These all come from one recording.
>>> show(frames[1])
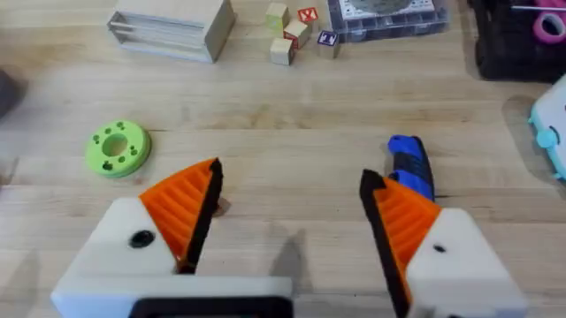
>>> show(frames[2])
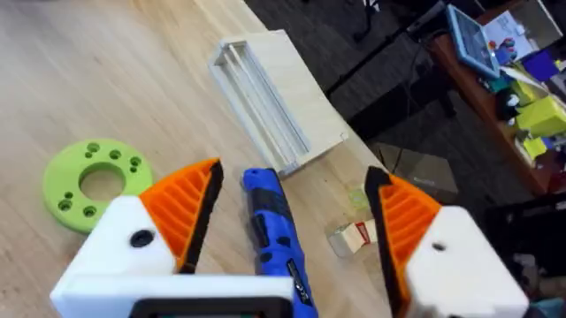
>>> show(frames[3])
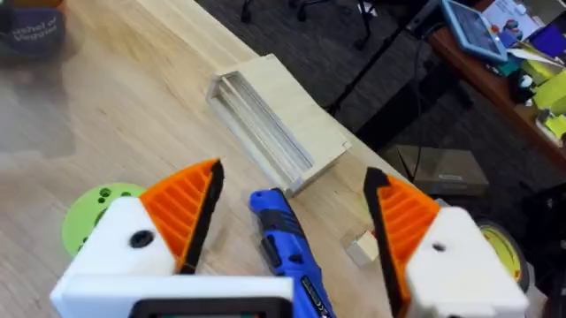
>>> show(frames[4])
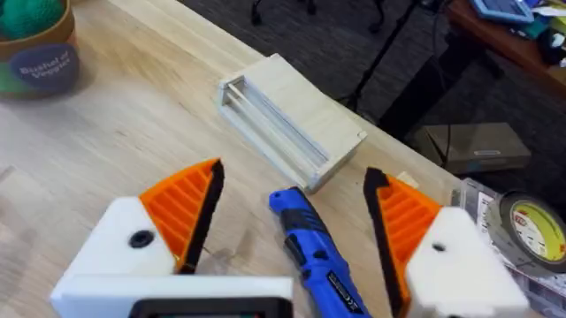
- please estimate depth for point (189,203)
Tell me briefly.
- Roughly 6.8 inches.
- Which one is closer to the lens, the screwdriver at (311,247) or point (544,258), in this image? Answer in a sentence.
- The screwdriver at (311,247) sits closer.
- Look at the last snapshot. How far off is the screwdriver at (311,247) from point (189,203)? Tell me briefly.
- About 8.3 inches, straight-line.
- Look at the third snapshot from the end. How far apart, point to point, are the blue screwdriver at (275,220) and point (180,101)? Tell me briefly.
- Around 7.2 inches, point to point.
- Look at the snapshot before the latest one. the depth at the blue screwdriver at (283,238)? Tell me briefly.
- 14.1 inches from the camera.
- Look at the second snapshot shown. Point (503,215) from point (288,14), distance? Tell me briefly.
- ~79.6 inches
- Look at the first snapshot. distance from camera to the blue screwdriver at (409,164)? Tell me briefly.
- Depth: 16.0 inches.
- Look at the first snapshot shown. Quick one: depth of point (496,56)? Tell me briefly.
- Somewhere near 17.6 inches.
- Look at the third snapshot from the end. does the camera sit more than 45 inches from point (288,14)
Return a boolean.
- True
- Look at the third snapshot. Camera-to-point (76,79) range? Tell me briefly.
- Somewhere near 15.4 inches.
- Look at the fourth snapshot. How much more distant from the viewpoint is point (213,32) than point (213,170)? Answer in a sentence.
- Point (213,32) is 14.2 inches farther back.
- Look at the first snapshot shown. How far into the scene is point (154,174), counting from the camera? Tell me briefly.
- Roughly 18.3 inches.
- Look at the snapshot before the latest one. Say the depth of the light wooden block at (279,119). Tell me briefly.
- Around 16.6 inches.
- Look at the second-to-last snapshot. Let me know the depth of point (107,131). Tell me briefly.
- 14.7 inches, roughly.
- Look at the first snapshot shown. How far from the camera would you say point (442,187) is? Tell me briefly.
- Roughly 16.8 inches.
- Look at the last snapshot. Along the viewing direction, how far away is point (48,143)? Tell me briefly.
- Depth: 14.6 inches.
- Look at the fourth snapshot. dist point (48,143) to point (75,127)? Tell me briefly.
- 1.3 inches
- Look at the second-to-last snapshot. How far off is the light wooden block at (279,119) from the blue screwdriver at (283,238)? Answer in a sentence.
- I'd say 6.0 inches.
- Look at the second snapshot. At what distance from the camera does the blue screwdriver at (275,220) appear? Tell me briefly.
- Around 13.9 inches.
